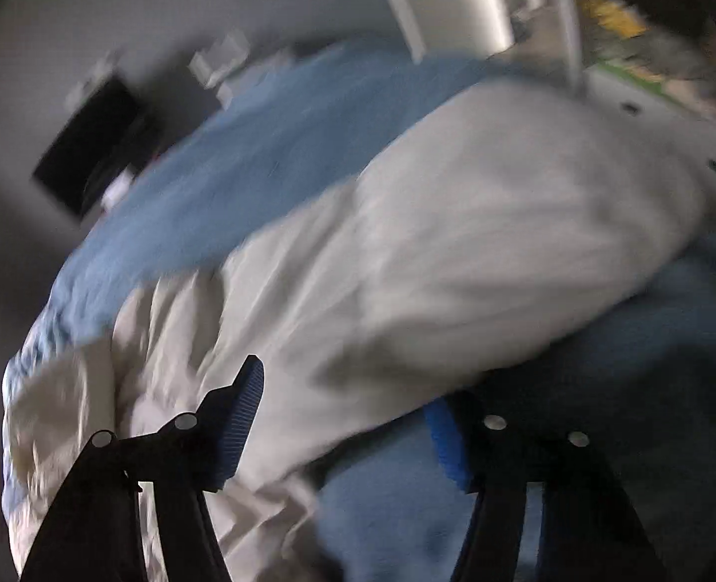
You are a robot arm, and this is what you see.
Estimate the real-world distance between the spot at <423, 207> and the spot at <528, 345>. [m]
0.086 m.

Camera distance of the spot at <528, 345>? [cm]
11.5 cm.

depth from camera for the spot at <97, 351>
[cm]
25.7 cm.

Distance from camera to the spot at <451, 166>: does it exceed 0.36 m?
Nope.

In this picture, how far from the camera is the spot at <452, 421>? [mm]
79 mm.

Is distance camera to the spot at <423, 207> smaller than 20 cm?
Yep.

